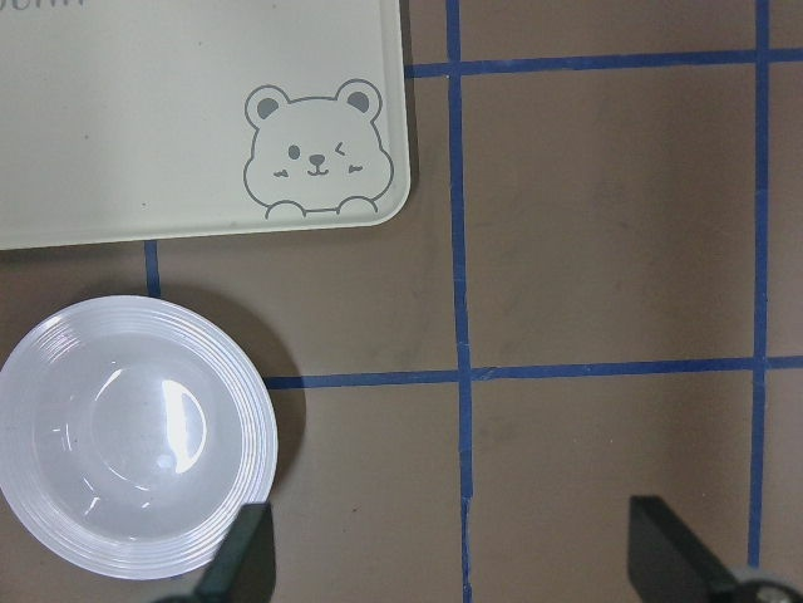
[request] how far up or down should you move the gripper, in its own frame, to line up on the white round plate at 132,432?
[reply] down: 8.3 centimeters
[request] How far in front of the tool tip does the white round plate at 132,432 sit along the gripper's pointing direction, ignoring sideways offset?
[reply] approximately 30.6 centimeters
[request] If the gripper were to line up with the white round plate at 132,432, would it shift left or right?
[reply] left
